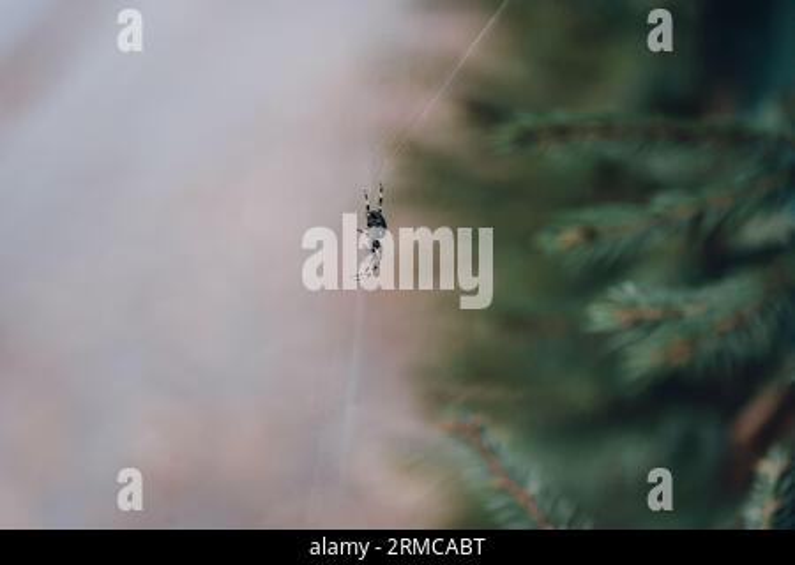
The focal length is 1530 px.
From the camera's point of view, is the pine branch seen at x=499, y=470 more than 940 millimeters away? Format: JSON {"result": false}
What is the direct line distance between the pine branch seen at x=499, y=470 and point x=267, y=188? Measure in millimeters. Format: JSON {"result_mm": 172}
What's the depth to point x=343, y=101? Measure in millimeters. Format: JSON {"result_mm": 641}
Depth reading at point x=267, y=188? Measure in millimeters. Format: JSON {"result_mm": 642}
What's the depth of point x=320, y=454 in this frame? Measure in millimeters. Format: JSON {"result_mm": 644}
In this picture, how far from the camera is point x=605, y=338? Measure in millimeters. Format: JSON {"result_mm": 637}
